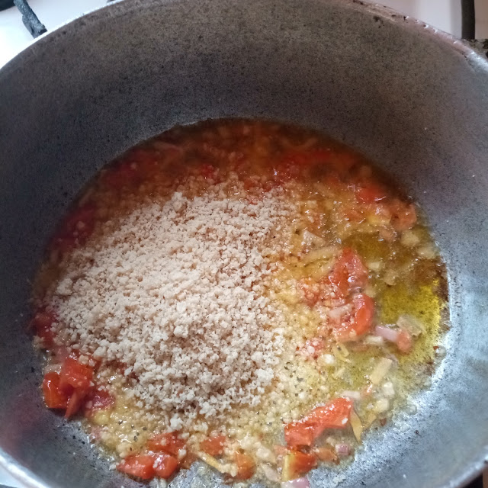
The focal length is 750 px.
- sensor-to-sauteed vegetable base distance: 310 mm
- farther from lens, the mound of white powder or the spot at pixel (160, 154): The spot at pixel (160, 154)
- lens-to-chopped tomato piece seen at (318, 422) distance: 304 mm
- est. distance the chopped tomato piece seen at (318, 422) to the mound of white powder seen at (178, 302): 75 mm
- distance from the spot at pixel (160, 154) to the sauteed vegetable base seen at (236, 303): 96 mm
- range to the spot at pixel (310, 198): 352 mm
- the spot at pixel (351, 13) depth estimate: 314 mm
